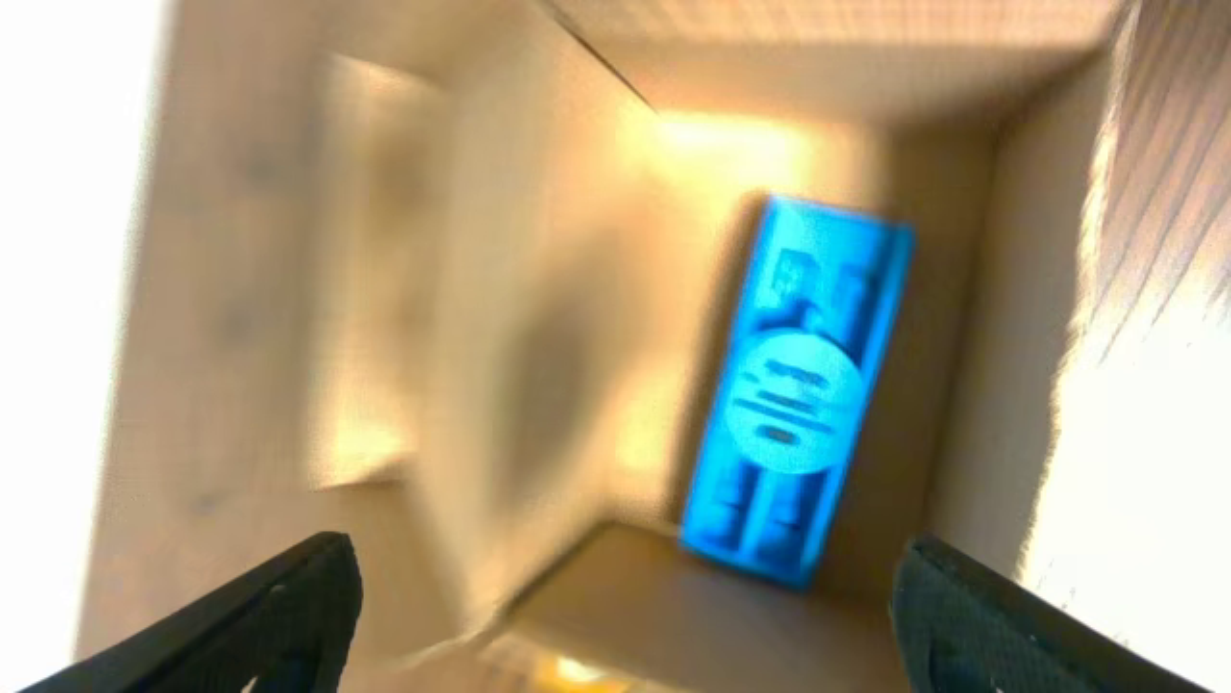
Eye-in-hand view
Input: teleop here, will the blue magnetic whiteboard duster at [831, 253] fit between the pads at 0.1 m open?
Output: Yes.
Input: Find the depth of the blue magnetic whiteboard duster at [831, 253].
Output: Roughly 0.236 m from the viewpoint.
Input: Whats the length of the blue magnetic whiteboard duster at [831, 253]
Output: Probably 0.145 m.
